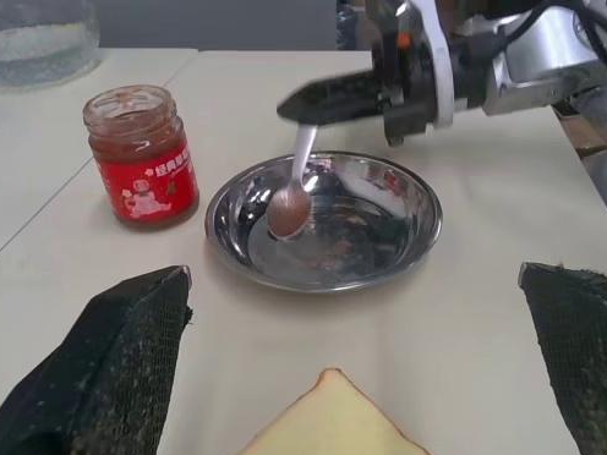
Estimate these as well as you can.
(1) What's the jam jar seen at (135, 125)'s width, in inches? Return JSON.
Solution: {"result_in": 2.2}
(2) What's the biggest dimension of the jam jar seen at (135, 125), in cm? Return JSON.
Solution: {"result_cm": 8.7}
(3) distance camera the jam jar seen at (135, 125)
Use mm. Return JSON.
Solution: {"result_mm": 274}
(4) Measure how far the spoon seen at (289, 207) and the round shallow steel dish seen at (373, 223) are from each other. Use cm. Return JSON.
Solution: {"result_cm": 5.4}
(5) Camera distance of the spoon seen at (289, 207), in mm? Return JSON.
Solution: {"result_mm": 309}
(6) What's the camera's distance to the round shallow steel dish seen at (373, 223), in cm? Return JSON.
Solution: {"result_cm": 30.5}
